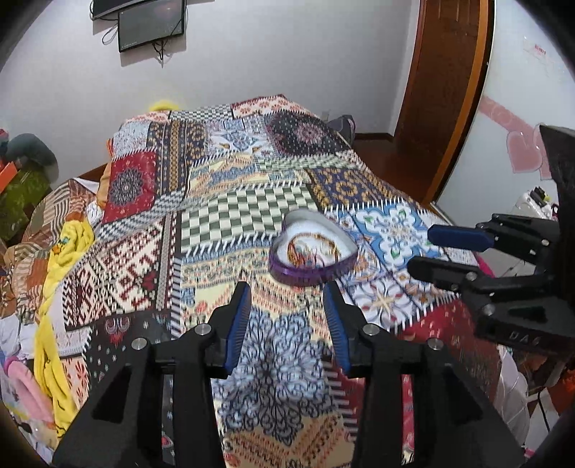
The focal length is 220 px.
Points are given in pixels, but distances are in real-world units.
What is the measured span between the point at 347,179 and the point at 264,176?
0.526 feet

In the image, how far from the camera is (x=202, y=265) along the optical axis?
10.00 inches

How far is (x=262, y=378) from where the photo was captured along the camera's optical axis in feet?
0.555

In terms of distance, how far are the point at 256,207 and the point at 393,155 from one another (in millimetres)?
1965

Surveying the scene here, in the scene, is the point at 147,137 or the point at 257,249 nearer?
the point at 257,249

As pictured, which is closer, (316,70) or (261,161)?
(261,161)

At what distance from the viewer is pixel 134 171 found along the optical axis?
47.5 centimetres

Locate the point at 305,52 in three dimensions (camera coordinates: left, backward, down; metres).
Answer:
(-0.118, -1.152, -1.246)

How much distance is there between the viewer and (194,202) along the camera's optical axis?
0.345 m

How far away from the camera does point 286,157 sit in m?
0.599

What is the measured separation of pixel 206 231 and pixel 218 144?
37.4 centimetres

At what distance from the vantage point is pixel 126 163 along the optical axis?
47.2cm

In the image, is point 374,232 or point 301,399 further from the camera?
point 374,232

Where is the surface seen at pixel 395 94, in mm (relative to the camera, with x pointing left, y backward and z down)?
(-1046, -1662, -1340)

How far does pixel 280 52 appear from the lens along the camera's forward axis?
110.3cm

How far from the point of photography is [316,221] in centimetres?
28.0

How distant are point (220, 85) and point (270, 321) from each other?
4.760 feet

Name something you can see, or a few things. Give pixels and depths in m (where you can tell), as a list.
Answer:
- patchwork bedspread (223, 215): 0.297 m
- dark screen (151, 25)
- purple heart-shaped box (312, 268): 0.218 m
